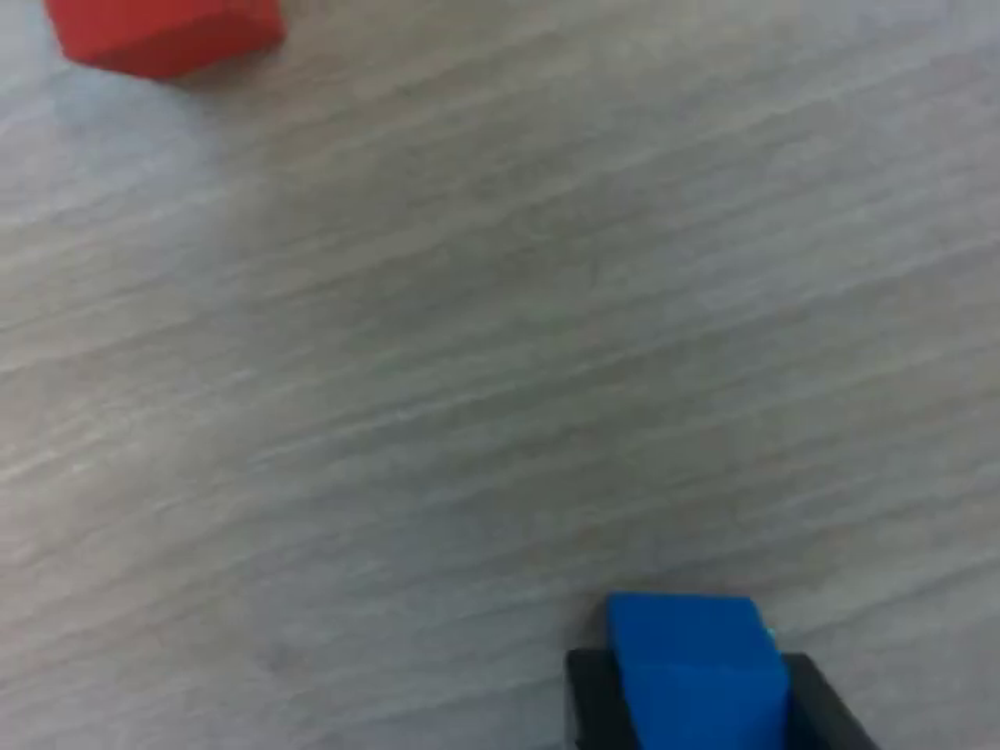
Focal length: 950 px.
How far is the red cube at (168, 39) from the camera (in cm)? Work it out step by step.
Real span ~ 3.4 cm
Opposite edges: (58, 39), (282, 39)
Apparent span = 282 - 58 = 224 px
Distance = focal length * real span / apparent span = 950 * 3.4 / 224 = 14.4 cm
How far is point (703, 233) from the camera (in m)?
0.16
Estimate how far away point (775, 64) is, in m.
0.15
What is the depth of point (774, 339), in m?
0.16
